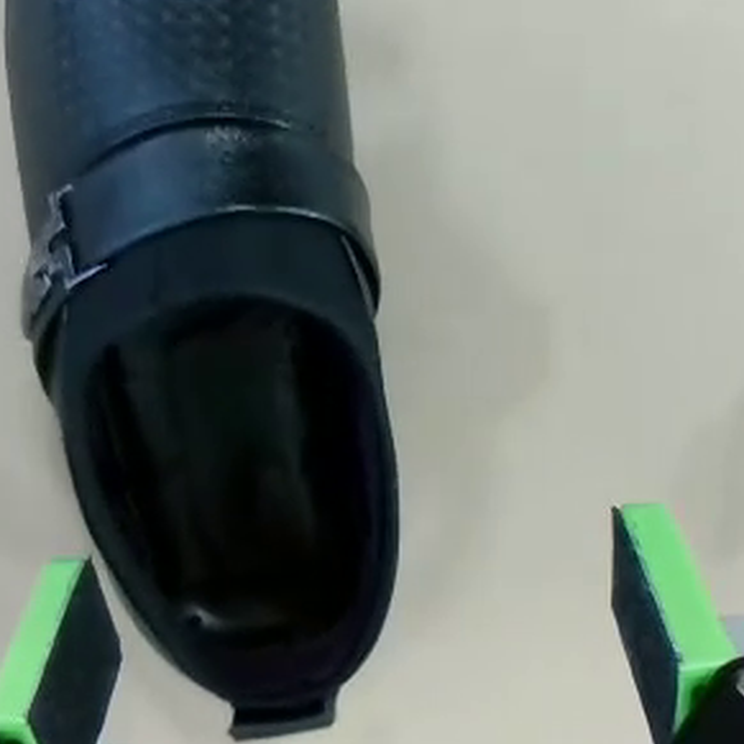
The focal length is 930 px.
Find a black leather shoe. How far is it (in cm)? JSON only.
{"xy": [203, 267], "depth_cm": 18.0}
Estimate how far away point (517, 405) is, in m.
0.298
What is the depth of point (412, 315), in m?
0.286
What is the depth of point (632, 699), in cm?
33.3
